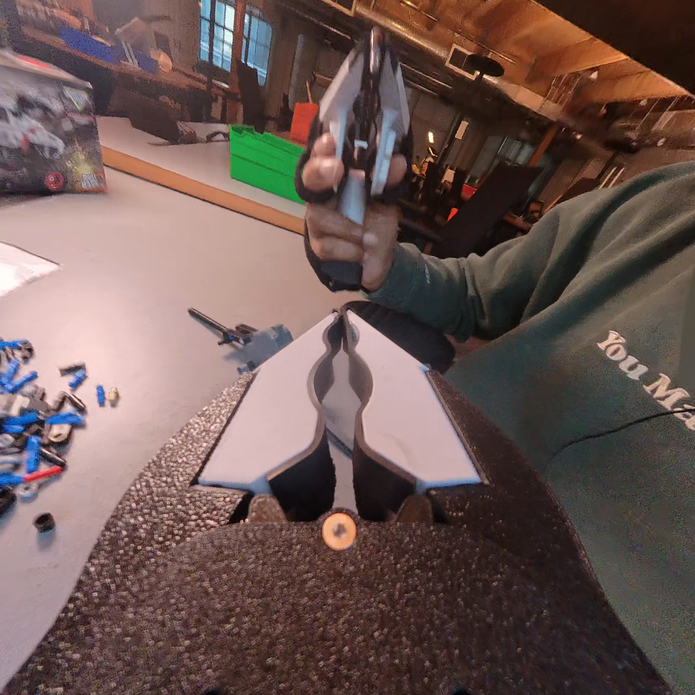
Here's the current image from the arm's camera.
Question: Quick one: point (54, 57) nearer the lens than point (443, 471)? Return a boolean.
Answer: False

Question: What's the depth of point (65, 294) in this frame in centimeters? Round it. Digits only.
Answer: 29

Question: Where along the depth axis is point (91, 381), counting from the camera in centimeters? Round it. Digits only.
Answer: 23

Question: Along the viewing direction, how far away is point (177, 503) in centimeters? Round it. Digits only.
Answer: 6

Question: Guess how far point (310, 470) is from the lens. I need it in centimeters. Round it. Digits only.
Answer: 7

